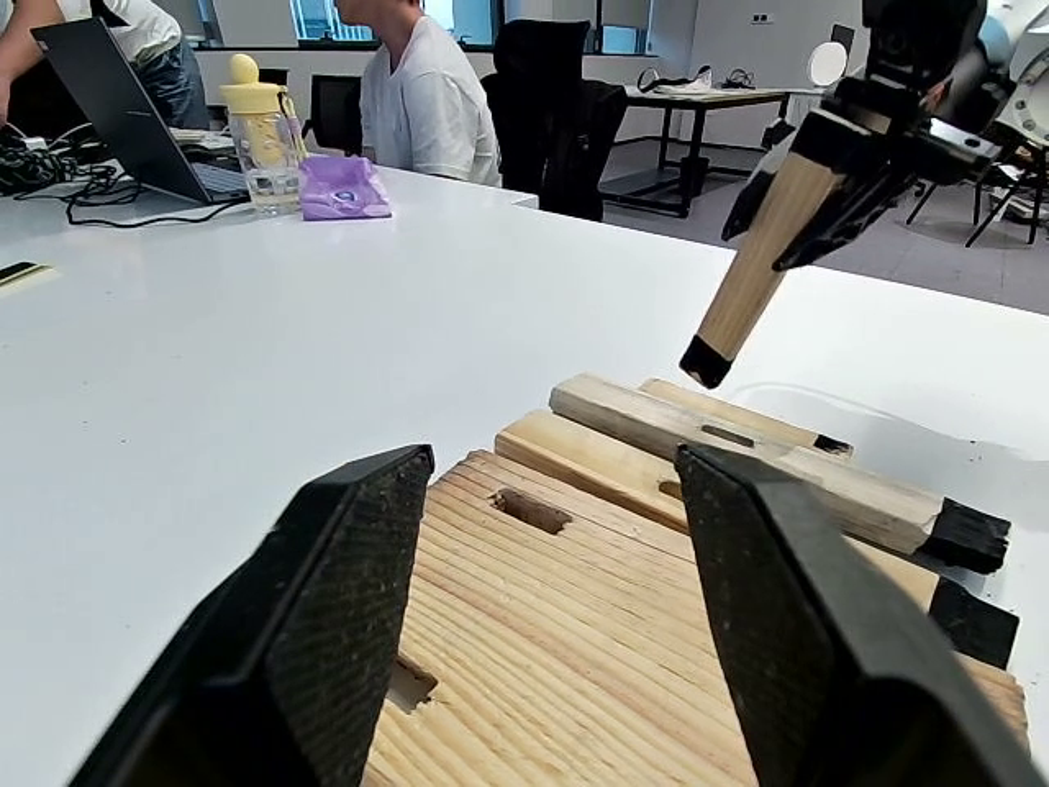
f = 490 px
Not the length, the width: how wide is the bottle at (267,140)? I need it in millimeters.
Best guess: 84 mm.
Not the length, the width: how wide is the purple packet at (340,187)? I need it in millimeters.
Best guess: 109 mm.
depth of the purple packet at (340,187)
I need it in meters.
I'd estimate 0.693 m.
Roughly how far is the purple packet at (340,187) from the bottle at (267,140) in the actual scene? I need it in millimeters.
Close to 104 mm.
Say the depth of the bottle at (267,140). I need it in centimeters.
The depth is 66.7 cm.
